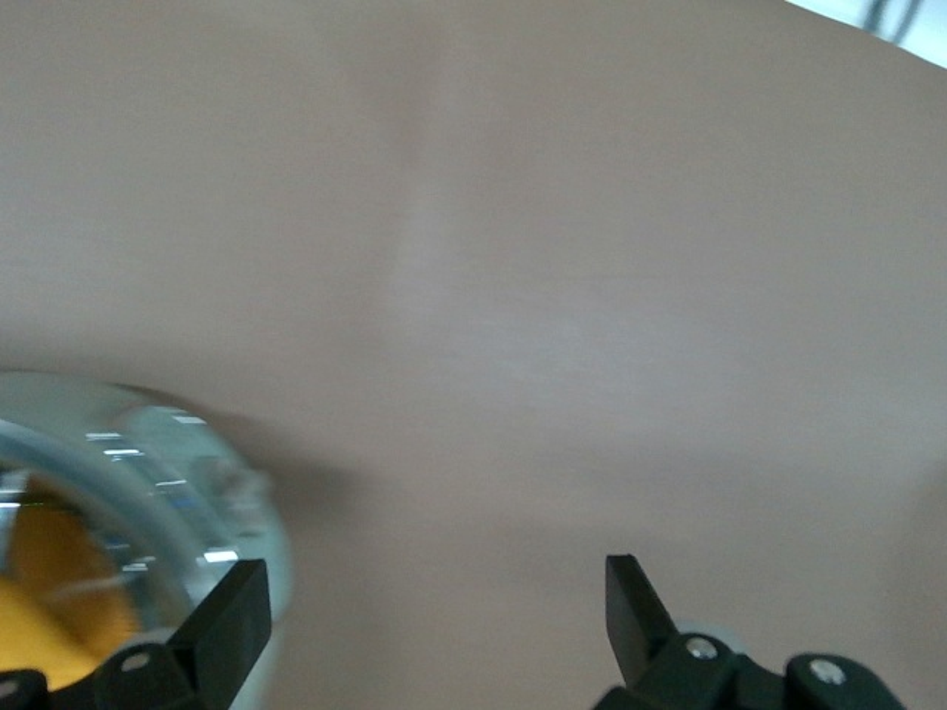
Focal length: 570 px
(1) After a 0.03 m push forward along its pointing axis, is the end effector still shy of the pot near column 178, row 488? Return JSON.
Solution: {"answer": true}
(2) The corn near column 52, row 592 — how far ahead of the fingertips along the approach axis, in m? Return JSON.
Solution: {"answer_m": 0.055}
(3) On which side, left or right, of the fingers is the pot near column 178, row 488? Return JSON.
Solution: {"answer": "left"}
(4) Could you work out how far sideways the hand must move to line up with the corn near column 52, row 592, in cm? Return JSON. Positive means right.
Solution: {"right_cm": -15.5}
